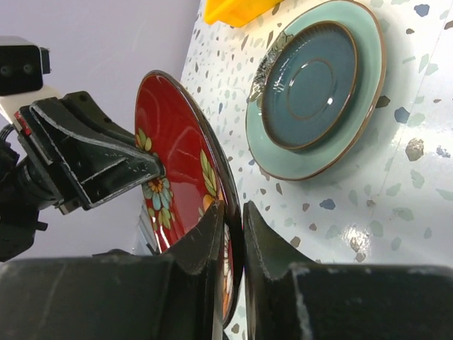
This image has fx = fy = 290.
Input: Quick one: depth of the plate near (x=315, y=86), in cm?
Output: That's 31.6 cm.
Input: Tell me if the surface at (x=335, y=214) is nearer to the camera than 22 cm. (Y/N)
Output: N.
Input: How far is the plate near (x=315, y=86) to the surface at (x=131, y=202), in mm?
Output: About 634 mm apart.
